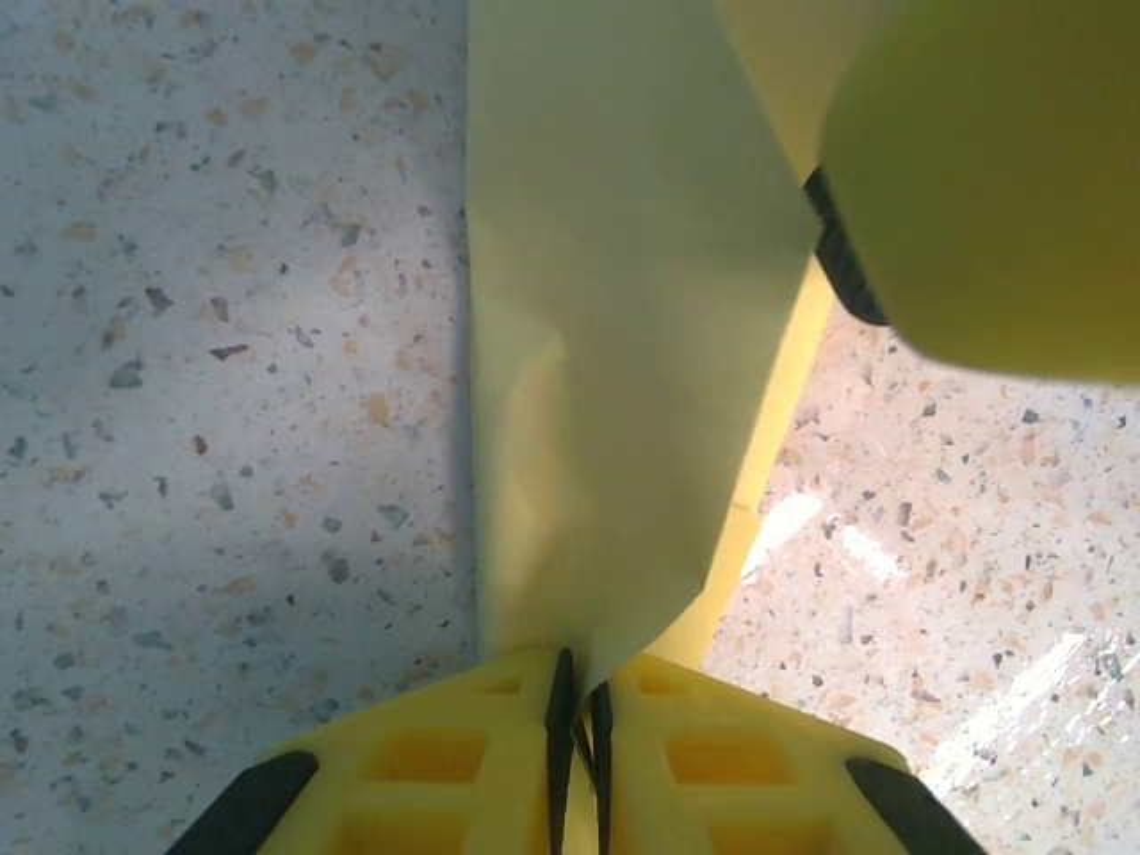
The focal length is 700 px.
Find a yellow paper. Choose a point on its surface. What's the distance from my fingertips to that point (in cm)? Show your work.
Where the fingertips would meet: pixel (579, 681), depth ≈ 9.3 cm
Yellow paper: pixel (643, 223), depth ≈ 9.3 cm
Ahead = object depth - fingertip depth = 9.3 - 9.3 = 0.0 cm
Right of the fingertips ≈ 0.9 cm
Down from the fingertips ≈ -6.1 cm
Total distance = sqrt(ahead^2 + right^2 + down^2) = sqrt(0.0^2 + 0.9^2 + (-6.1)^2) = 6.2 cm
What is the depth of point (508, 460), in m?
0.09
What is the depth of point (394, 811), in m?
0.06
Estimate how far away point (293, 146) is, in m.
0.09
